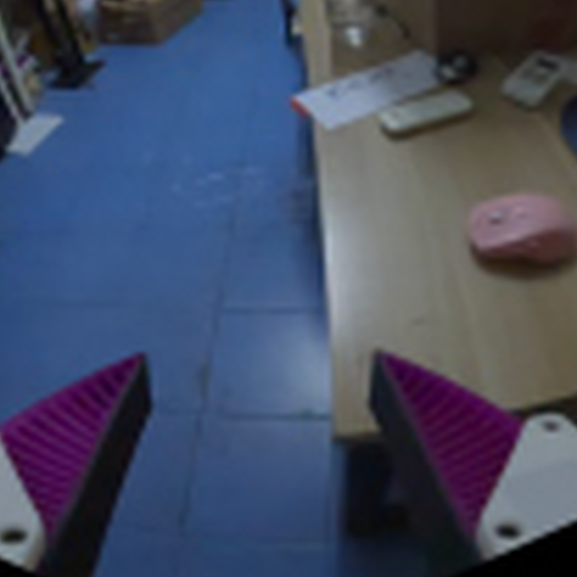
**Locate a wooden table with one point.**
<462, 277>

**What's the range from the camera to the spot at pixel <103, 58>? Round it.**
The depth is 2.4 m.

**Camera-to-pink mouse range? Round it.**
It's roughly 0.4 m from the lens.

